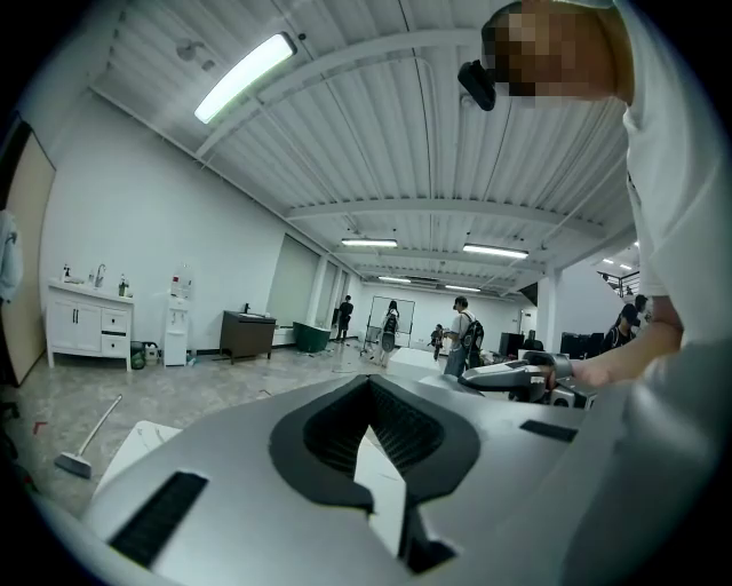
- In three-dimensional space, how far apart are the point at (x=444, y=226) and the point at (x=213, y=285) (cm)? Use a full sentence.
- The estimated distance from the point at (x=213, y=285) to the point at (x=444, y=226) is 415.4 cm.
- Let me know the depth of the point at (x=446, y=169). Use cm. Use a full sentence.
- The depth of the point at (x=446, y=169) is 172.0 cm.
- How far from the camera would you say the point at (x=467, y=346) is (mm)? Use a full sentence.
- From the viewpoint of this photo, the point at (x=467, y=346) is 2213 mm away.
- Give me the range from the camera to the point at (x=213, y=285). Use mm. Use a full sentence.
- From where the picture was taken, the point at (x=213, y=285) is about 2258 mm away.
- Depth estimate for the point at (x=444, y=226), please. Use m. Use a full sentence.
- Along the camera's viewing axis, the point at (x=444, y=226) is 2.960 m out.
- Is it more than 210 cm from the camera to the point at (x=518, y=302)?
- yes
